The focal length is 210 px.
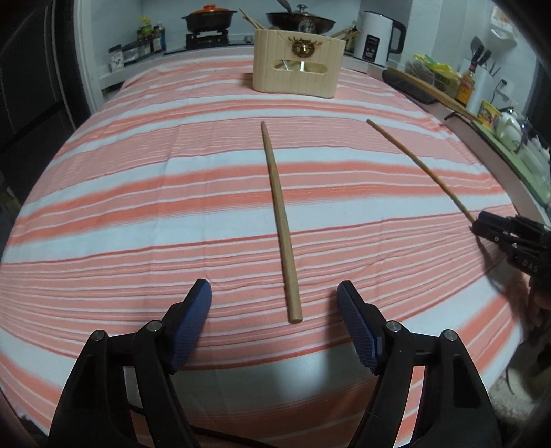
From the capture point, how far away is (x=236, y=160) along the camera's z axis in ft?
0.637

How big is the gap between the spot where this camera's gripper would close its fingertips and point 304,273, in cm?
2.1

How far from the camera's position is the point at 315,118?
267 millimetres

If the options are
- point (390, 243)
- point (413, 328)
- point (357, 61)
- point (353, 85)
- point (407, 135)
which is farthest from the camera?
point (357, 61)

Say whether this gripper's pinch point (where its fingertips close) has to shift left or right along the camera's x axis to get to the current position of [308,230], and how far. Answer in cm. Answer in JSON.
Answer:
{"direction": "right", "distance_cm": 2.5}

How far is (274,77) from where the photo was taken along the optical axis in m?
0.306

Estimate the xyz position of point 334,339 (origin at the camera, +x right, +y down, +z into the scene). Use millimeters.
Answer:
(35, 63, 105)

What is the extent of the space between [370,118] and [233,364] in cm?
37.4

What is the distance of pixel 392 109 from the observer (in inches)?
13.97

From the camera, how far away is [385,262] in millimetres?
137

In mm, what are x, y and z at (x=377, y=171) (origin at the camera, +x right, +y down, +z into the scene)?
(112, -61, 203)

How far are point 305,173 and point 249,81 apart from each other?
0.329 metres

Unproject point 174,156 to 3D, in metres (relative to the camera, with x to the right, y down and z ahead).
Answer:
(-0.103, -0.075, 0.196)

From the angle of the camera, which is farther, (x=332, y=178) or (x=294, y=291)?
(x=332, y=178)

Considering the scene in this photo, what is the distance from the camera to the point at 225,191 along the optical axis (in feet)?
0.556

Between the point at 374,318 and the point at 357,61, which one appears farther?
the point at 357,61

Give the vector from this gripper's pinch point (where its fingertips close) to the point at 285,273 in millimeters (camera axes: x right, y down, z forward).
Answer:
(8, -7, -1)

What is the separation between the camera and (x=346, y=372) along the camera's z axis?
9.3cm

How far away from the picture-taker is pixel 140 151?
0.667 ft

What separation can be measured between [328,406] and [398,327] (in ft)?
0.195

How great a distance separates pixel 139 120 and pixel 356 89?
0.477m

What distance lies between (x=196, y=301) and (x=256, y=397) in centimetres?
6.0

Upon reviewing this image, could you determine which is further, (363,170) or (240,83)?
(240,83)

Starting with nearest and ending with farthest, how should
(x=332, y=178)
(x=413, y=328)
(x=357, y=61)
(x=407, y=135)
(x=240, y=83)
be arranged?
(x=413, y=328) → (x=332, y=178) → (x=407, y=135) → (x=240, y=83) → (x=357, y=61)

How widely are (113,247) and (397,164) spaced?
30.2cm

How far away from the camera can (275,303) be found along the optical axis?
11.8 centimetres

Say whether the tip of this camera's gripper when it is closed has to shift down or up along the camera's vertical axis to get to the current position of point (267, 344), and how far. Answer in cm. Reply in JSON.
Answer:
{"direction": "down", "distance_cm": 2.8}
